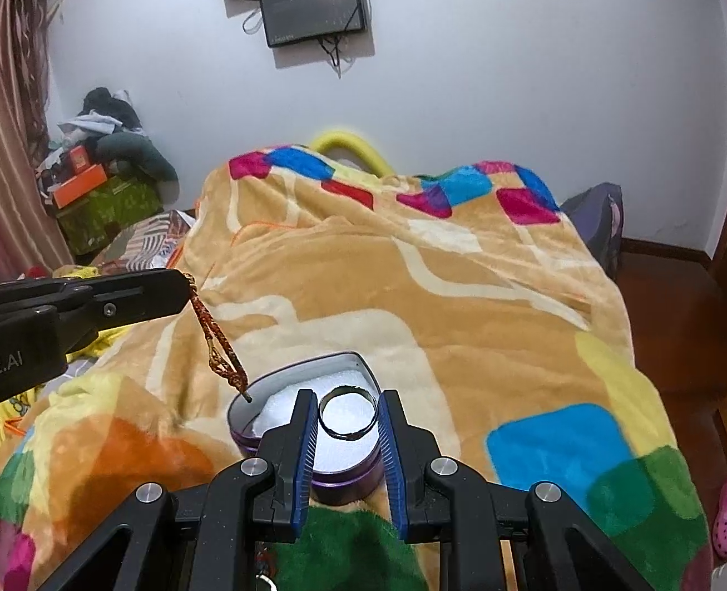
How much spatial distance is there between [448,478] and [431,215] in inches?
24.35

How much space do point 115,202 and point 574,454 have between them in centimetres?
180.7

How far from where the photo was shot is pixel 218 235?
57.7 centimetres

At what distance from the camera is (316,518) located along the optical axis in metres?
0.160

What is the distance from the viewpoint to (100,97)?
1.194 meters

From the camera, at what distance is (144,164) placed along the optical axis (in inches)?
53.94

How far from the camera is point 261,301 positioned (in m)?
0.324

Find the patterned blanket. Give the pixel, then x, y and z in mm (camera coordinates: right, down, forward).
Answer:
(409, 305), at (40, 9, 298)

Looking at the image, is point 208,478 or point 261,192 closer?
point 208,478

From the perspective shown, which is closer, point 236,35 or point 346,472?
point 346,472

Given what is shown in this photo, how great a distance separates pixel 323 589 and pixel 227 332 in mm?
240

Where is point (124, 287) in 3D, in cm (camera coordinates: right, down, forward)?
(-8.6, -0.4, 10.2)

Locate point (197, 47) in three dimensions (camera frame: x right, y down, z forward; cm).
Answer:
(-72.3, -115.0, 112.1)

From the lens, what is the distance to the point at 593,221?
1.094m

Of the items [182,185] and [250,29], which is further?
[182,185]

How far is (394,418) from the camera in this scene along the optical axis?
9.9 centimetres

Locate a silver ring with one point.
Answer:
[349, 419]

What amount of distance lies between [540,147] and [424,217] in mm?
988

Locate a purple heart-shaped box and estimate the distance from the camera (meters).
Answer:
(345,487), 0.159 meters

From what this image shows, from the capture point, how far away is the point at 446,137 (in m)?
1.287

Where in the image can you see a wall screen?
[317,5]
